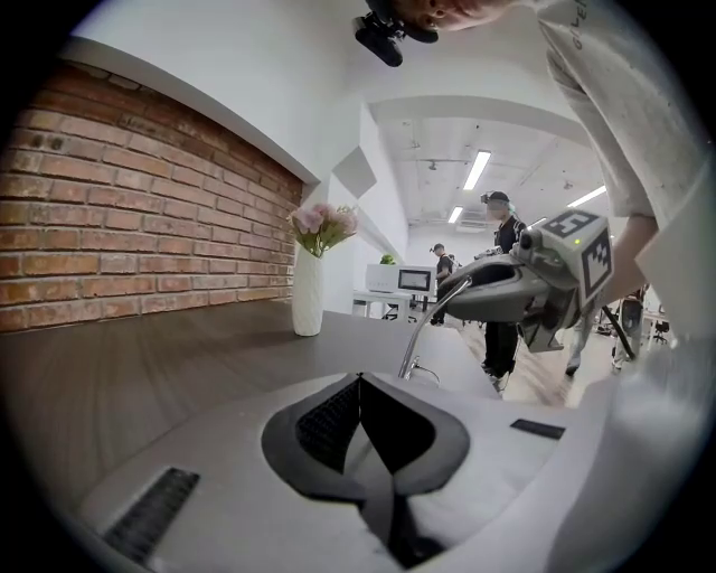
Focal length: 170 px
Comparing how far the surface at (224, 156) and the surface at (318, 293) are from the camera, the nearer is the surface at (318, 293).
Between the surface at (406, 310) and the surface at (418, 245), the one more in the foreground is the surface at (406, 310).
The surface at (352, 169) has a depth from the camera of 938 millimetres.
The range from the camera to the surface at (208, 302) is 499 millimetres.
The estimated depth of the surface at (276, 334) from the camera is 361 millimetres.
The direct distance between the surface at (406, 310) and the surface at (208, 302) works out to 1254 millimetres.
